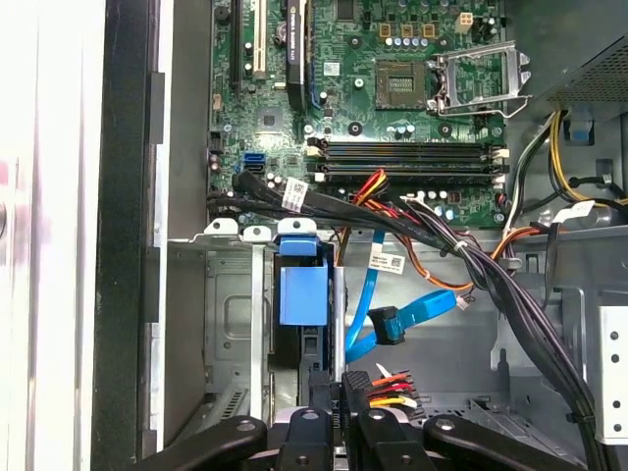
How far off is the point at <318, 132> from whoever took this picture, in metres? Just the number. 0.323
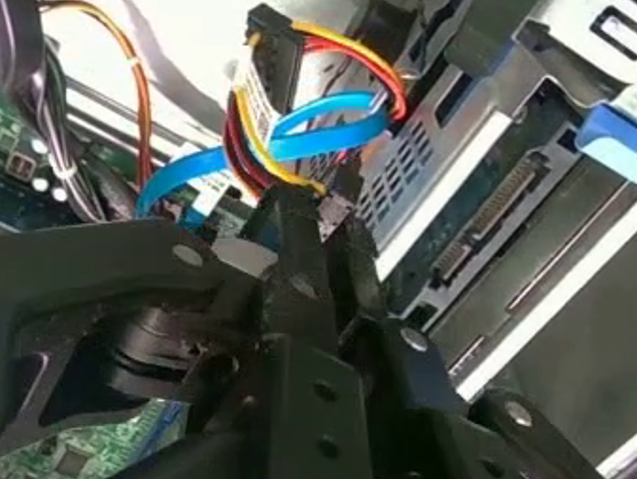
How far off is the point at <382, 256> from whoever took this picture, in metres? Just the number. 0.190
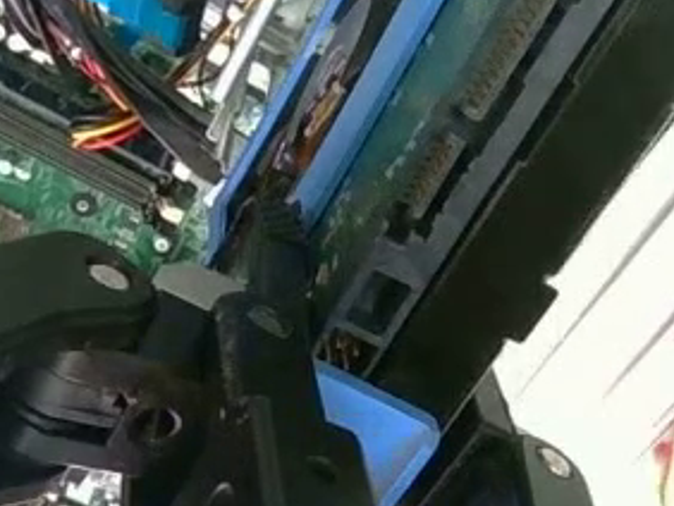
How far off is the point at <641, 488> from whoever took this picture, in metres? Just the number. 0.520
